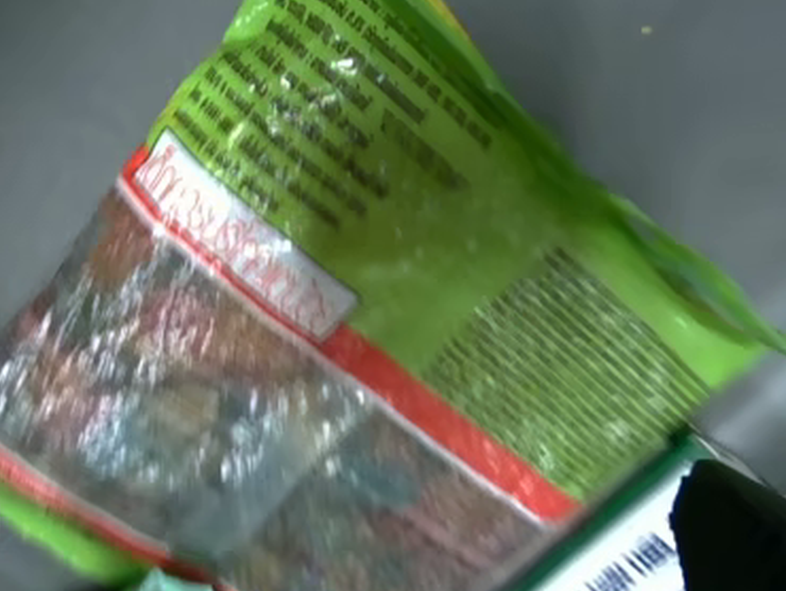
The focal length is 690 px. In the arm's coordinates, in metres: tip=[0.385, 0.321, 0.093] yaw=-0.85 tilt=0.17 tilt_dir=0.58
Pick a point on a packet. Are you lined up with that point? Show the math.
Packet: pixel (366, 339)
Spot straight below the gripper: (326, 356)
Gap right in the picture ≈ 0.008 m
Gap up in the picture ≈ 0.004 m
Picture right, in the arm's axes = (cos(yaw), sin(yaw)) = (cos(-0.85), sin(-0.85)) = (0.660, -0.751)
Picture up, in the arm's axes = (-sin(yaw), cos(yaw)) = (0.751, 0.660)
Move = gap right × picture right + gap up × picture up = 0.008 × (0.660, -0.751) + 0.004 × (0.751, 0.660) = (0.008, -0.003) m
Target = tip + move = (0.385, 0.321) + (0.008, -0.003) = (0.393, 0.318) m
Distance to move = √(0.008² + (-0.003)²) = 0.009 m
Lined up (within 0.02 m)? 0.009 < 0.02, so yes
